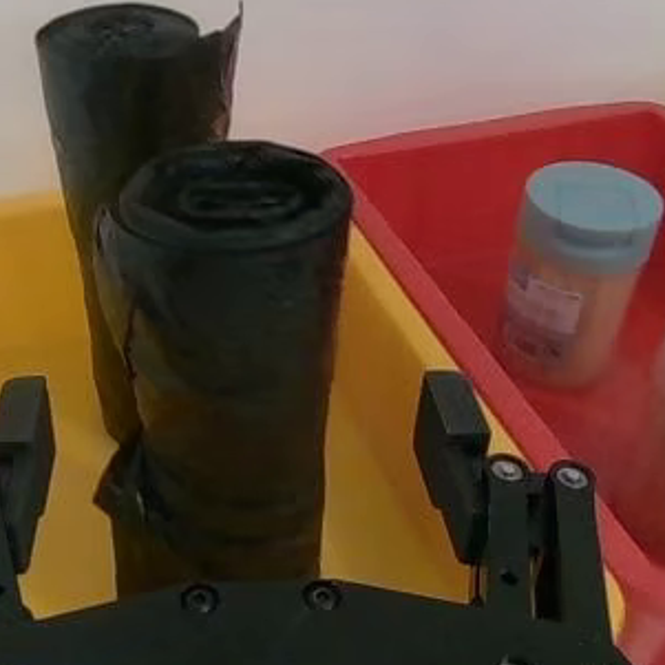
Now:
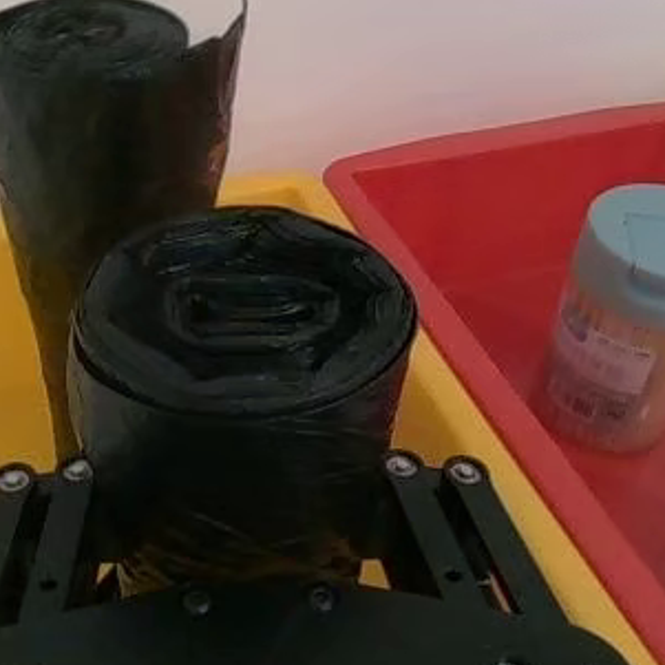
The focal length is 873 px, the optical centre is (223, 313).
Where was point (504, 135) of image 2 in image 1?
[467, 130]
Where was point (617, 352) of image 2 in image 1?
[552, 296]
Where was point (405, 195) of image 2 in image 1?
[383, 179]
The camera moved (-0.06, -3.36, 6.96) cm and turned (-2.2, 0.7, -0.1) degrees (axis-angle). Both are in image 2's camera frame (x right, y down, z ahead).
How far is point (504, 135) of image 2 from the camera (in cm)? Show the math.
Same point in image 1: (467, 130)
Lens distortion: small
Corrected for the turn = (467, 130) rotated by (2.2, -0.7, 0.1) degrees = (458, 96)
Shift in x = 458 - 504 = -46 px
Pixels from centre = 458 - 223 = 235 px
Depth = (focal length * move right - pixels from centre * move ahead) / shift = (873 * (-0.06) - 235 * 6.96) / (-46) = (-52.38 - 1635.6) / (-46) = -1687.98 / (-46) = 36.7 cm
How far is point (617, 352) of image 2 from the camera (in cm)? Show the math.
Same point in image 1: (552, 296)
Lens distortion: small
Corrected for the turn = (552, 296) rotated by (2.2, -0.7, 0.1) degrees = (540, 263)
Shift in y = 263 - 352 = -89 px
Pixels from centre = 263 - 313 = -50 px
Depth = (focal length * move down - pixels from centre * move ahead) / shift = (873 * (-3.36) - (-50) * 6.96) / (-89) = (-2933.28 - (-348)) / (-89) = -2585.28 / (-89) = 29.0 cm
